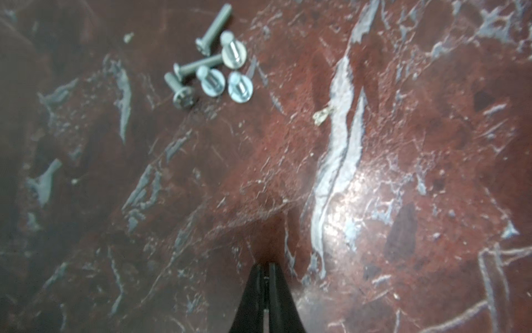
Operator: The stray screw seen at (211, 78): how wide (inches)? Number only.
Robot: 0.4
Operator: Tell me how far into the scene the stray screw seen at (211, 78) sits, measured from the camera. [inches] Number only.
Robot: 3.4
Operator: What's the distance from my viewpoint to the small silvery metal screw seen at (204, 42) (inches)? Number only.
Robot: 3.3
